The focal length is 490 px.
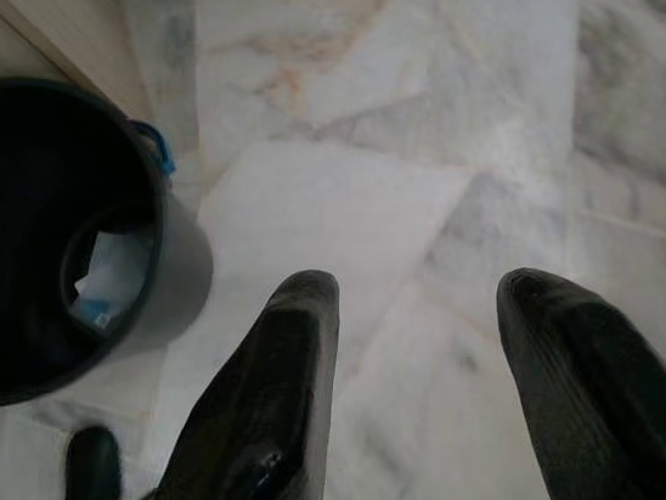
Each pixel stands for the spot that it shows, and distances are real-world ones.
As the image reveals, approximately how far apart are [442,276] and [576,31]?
45.2 cm

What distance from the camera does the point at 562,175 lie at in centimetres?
72.6

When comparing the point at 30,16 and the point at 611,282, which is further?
the point at 611,282

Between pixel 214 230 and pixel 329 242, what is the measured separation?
0.544 ft

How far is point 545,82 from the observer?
2.441 ft

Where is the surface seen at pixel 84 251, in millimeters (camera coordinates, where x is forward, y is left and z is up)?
(691, 346, -1)

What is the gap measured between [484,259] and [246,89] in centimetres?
43.3

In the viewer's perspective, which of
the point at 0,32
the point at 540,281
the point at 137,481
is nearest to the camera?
the point at 540,281

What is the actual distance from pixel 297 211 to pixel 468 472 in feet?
1.419

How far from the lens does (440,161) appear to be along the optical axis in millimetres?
722

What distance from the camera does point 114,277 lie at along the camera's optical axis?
2.182 feet

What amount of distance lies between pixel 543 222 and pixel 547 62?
25.2 centimetres

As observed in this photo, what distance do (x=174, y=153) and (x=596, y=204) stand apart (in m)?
0.631

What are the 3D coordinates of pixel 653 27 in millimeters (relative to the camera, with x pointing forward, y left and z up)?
(786, -525, 365)

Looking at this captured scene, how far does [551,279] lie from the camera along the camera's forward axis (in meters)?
0.087

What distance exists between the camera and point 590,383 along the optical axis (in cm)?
6.1

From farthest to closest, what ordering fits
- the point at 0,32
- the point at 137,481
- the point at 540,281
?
the point at 137,481
the point at 0,32
the point at 540,281

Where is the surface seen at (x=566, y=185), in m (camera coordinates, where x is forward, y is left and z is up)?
(0.724, -0.350, 0.097)

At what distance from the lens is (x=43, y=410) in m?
0.668

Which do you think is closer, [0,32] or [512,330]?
[512,330]

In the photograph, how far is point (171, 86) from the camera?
74.2 centimetres

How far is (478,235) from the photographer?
71.0cm

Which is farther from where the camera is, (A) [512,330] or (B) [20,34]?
(B) [20,34]
